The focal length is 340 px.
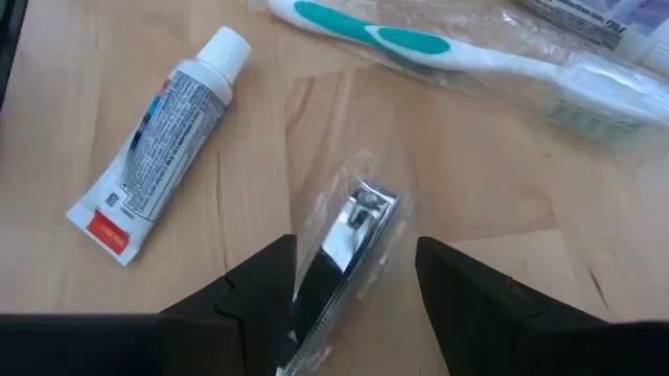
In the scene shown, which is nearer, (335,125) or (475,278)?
(475,278)

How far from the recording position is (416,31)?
0.134 meters

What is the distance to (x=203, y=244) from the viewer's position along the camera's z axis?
13.2cm

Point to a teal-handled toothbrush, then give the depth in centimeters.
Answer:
[418,47], 13.1 centimeters

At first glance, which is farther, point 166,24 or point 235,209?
point 166,24

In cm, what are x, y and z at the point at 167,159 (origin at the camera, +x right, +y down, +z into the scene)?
(-6.5, -1.2, 13.4)

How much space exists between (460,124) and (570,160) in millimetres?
40

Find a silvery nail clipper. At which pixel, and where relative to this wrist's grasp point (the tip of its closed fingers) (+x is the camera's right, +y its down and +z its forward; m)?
[350, 225], offset (-0.004, -0.007, 0.007)

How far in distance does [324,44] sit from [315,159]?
0.056m

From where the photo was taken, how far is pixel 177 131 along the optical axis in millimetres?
133

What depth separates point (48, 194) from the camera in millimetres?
152

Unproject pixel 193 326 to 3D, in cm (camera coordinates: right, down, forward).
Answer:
(-1.8, 1.8, 4.4)

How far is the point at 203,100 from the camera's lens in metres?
0.134

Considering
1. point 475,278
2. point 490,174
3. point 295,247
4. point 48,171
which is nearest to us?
point 475,278

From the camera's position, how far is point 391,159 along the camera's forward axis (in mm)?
130

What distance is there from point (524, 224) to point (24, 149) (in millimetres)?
221

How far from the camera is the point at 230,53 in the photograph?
5.48 inches

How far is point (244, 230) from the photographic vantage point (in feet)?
0.430

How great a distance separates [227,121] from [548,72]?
123mm
